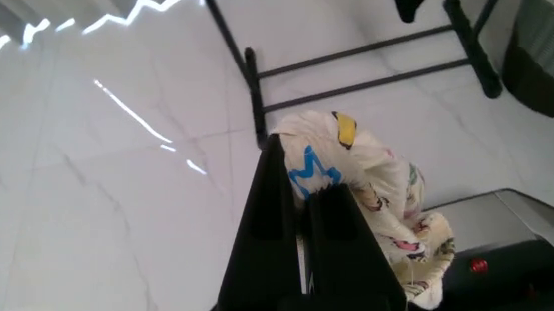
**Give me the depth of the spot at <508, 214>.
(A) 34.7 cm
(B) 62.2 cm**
(B) 62.2 cm

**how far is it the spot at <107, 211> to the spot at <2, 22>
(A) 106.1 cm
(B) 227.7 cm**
(A) 106.1 cm

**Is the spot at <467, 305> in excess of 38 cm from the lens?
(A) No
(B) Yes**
(B) Yes

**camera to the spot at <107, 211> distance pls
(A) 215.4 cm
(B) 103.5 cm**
(B) 103.5 cm

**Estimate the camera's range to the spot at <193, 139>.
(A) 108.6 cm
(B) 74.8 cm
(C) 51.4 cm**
(A) 108.6 cm

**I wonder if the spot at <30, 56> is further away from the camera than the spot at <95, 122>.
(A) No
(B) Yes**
(B) Yes

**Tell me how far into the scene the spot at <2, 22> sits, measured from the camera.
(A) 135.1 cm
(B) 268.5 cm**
(A) 135.1 cm

